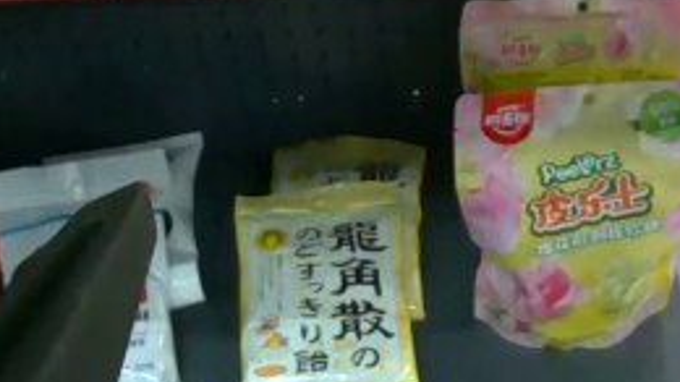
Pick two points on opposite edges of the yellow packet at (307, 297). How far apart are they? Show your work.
Real size ≈ 12.1 cm
Edge pixels: (242, 304), (401, 288)
Apparent size = √((401 - 242)² + (304 - 288)²) = 160 px
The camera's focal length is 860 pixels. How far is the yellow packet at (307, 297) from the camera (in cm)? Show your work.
Depth = focal length × real size / apparent size = 860 × 12.1 / 160 = 65.0 cm
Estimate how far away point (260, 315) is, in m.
0.640
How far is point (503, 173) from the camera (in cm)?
54.9
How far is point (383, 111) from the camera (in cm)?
75.7
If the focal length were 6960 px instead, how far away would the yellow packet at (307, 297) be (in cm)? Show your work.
Depth = focal length × real size / apparent size = 6960 × 12.1 / 160 = 526.4 cm
